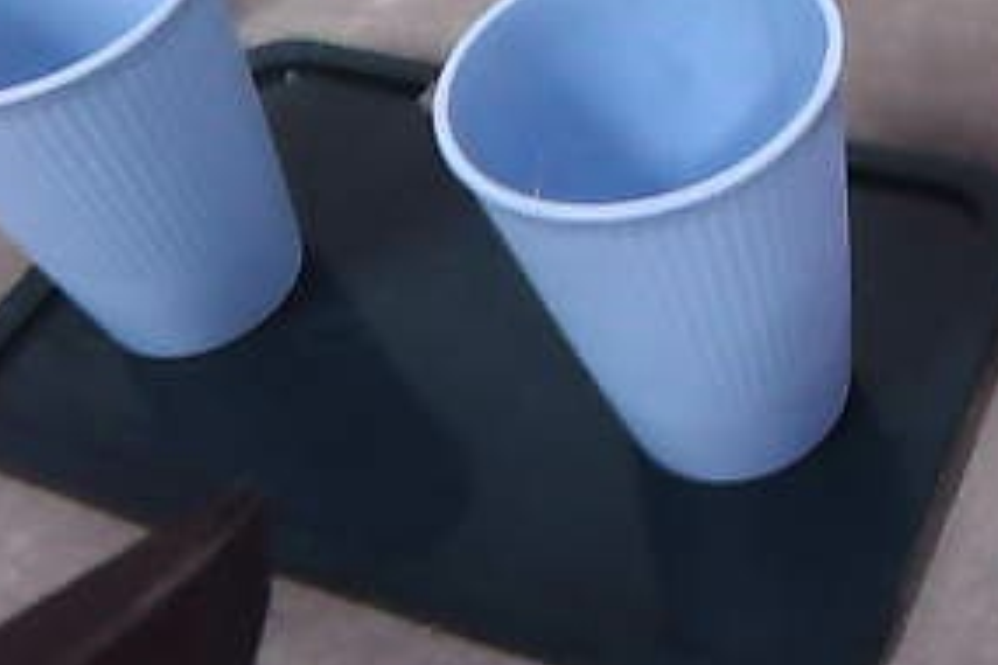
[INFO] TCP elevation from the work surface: 20.5cm
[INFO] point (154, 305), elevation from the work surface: 2.6cm
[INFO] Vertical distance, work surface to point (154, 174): 7.0cm
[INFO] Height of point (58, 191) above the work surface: 7.6cm
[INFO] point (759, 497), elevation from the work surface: 0.0cm
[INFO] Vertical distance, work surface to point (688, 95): 6.8cm
